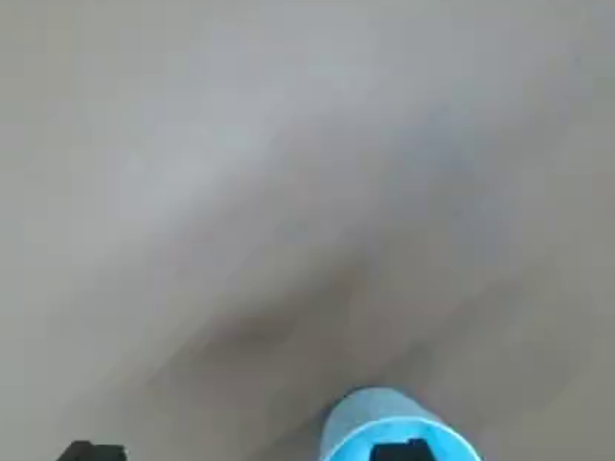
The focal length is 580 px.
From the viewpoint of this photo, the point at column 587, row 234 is 32.1 cm away.
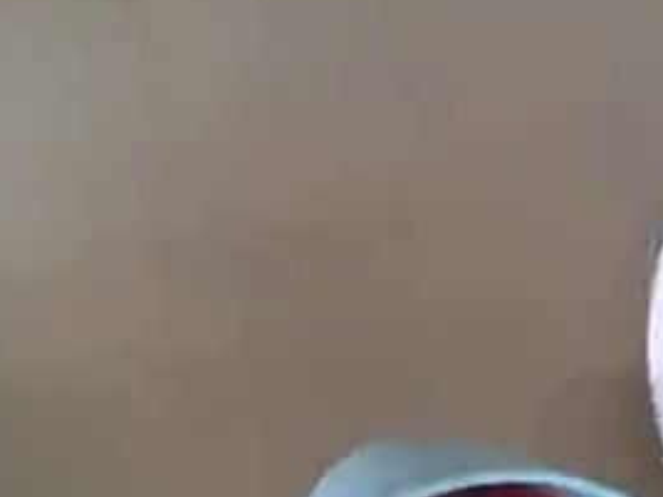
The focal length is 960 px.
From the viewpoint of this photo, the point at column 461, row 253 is 31.6 cm away.
